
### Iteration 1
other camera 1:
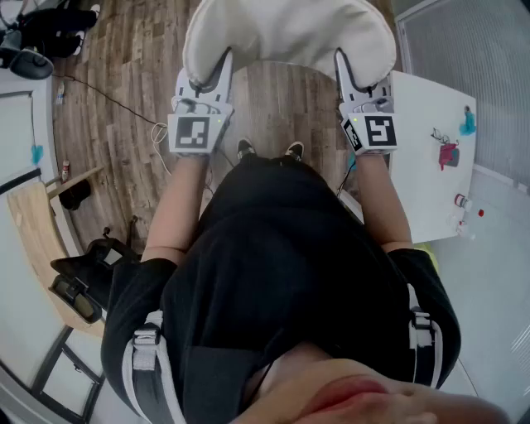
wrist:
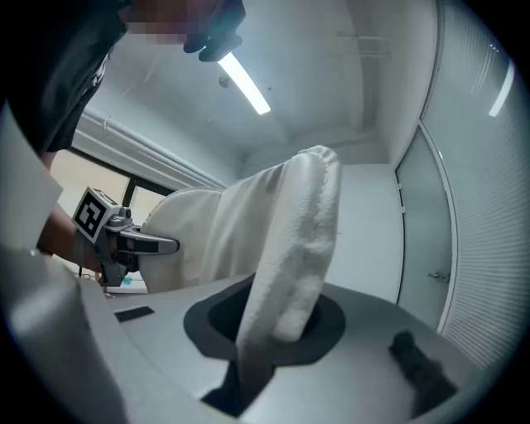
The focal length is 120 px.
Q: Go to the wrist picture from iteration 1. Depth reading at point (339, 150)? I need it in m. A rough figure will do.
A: 2.2

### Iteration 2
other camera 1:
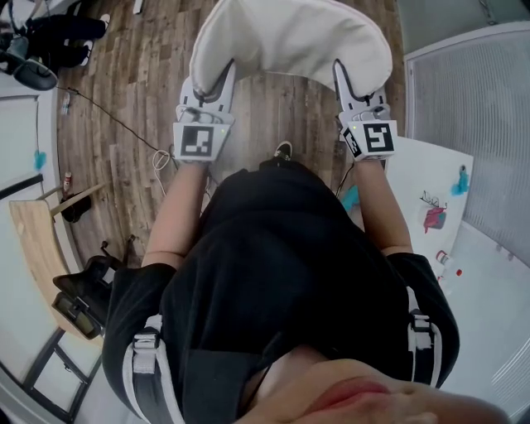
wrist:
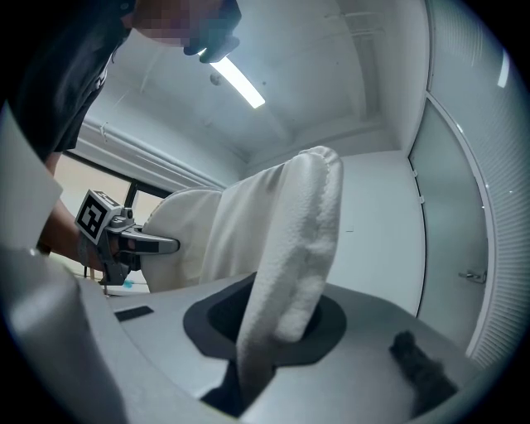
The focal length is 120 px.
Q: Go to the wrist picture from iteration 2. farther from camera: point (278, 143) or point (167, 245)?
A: point (278, 143)
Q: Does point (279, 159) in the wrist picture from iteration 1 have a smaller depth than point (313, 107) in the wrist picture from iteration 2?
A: No
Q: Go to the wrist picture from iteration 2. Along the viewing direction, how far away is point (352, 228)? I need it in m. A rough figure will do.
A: 1.5
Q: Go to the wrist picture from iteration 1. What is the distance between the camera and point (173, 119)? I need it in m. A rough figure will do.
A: 1.8
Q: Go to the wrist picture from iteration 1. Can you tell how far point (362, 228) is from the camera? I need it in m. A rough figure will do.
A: 1.6
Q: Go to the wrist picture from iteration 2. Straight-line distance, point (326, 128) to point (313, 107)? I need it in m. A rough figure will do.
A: 0.5
